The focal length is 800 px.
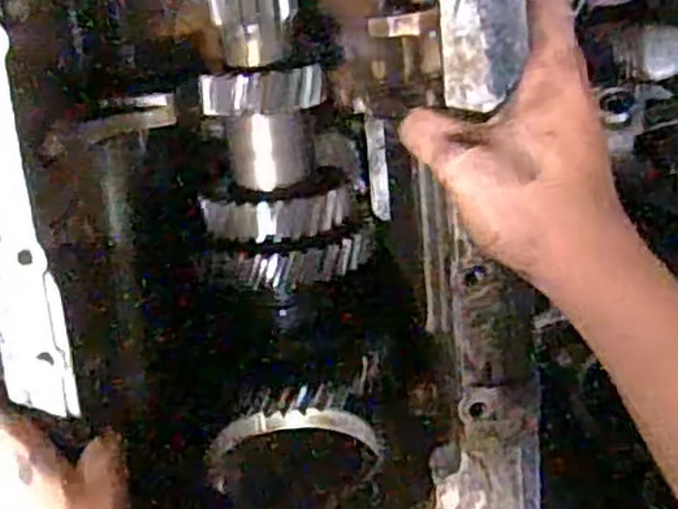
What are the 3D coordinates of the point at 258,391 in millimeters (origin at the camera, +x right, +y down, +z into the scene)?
(-58, 92, 565)

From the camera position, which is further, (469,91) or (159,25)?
(159,25)

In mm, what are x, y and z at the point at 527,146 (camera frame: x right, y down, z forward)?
(78, -47, 343)

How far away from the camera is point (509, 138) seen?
345mm

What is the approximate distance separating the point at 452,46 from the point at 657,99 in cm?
50.1

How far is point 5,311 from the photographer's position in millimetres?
388

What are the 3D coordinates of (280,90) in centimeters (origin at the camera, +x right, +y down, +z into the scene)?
(-4.0, -11.0, 52.3)

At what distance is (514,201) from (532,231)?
0.56 inches

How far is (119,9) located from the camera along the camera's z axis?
1.857 ft

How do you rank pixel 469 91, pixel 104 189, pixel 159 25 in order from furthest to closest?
1. pixel 159 25
2. pixel 104 189
3. pixel 469 91

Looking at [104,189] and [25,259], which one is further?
[104,189]

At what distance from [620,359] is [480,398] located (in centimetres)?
9.2

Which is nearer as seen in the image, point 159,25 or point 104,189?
point 104,189

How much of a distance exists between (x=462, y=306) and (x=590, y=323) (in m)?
0.071

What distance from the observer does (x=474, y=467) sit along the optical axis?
0.427 meters

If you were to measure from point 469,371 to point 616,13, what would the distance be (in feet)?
1.863

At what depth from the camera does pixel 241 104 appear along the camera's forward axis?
0.526 m

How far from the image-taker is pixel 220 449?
0.552 m

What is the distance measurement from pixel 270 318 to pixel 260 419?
7.1 cm

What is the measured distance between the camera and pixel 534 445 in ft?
1.393

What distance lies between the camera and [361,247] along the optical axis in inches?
22.34

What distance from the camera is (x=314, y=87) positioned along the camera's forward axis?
1.767ft

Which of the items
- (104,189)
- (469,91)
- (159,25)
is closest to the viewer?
(469,91)
